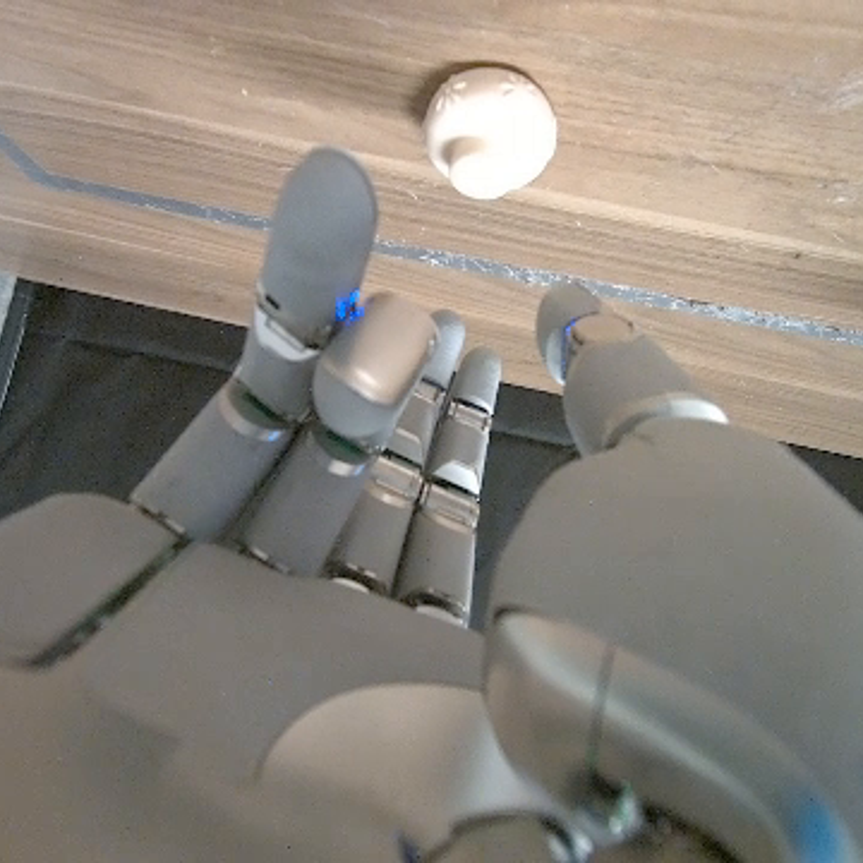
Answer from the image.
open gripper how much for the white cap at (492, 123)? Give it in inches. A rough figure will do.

2

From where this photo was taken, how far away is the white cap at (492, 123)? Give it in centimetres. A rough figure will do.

19

